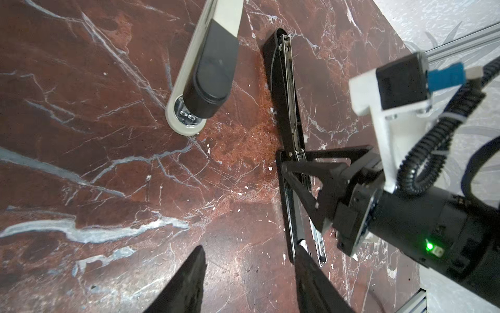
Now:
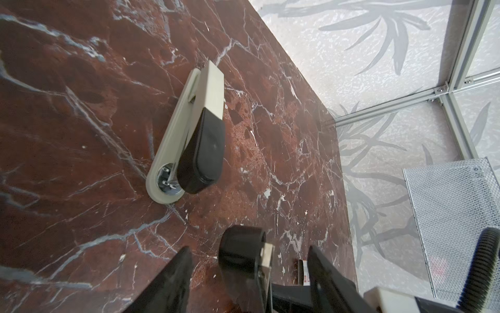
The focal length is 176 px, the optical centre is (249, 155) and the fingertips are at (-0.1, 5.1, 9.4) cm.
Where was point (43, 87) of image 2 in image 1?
[62, 14]
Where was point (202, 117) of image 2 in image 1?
[208, 29]
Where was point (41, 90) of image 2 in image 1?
[61, 17]
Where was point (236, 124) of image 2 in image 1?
[266, 57]
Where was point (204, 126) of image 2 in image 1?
[208, 38]
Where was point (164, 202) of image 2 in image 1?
[184, 133]
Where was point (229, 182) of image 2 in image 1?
[256, 123]
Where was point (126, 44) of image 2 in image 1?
out of view
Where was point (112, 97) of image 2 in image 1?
[126, 24]
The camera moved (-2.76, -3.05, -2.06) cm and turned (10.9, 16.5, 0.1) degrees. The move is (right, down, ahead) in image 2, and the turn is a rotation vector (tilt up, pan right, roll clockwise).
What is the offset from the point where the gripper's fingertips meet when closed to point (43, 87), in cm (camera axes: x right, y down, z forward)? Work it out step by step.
Same point in image 1: (62, 14)
Lens distortion: small
Without the rotation = (62, 14) rotated by (-10.9, -16.5, -0.1) degrees = (-46, 15)
Shift in x = -46 - 43 = -89 px
Pixels from centre = -46 - 249 = -295 px
Depth = (focal length * move right - pixels from centre * move ahead) / shift = (176 * (-2.76) - (-295) * (-2.06)) / (-89) = (-485.76 - 607.7) / (-89) = -1093.46 / (-89) = 12.3 cm
Right of the camera: about -14.4 cm
Down from the camera: about -4.4 cm
From the fingertips = (right, down, depth) - fingertips = (-14.4, -4.4, 12.3) - (-0.1, 5.1, 9.4) = (-14.3, -9.5, 2.9) cm
Between the fingers? no
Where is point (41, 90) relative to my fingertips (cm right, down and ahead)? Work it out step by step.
Same point in image 1: (61, 17)
Lens distortion: small
Without the rotation = (61, 17) rotated by (-10.9, -16.5, -0.1) degrees = (-49, 18)
Shift in x = -49 - 41 = -90 px
Pixels from centre = -49 - 249 = -298 px
Depth = (focal length * move right - pixels from centre * move ahead) / shift = (176 * (-2.76) - (-298) * (-2.06)) / (-90) = (-485.76 - 613.88) / (-90) = -1099.64 / (-90) = 12.2 cm
Right of the camera: about -14.5 cm
Down from the camera: about -4.2 cm
From the fingertips = (right, down, depth) - fingertips = (-14.5, -4.2, 12.2) - (-0.1, 5.1, 9.4) = (-14.4, -9.3, 2.8) cm
Between the fingers? no
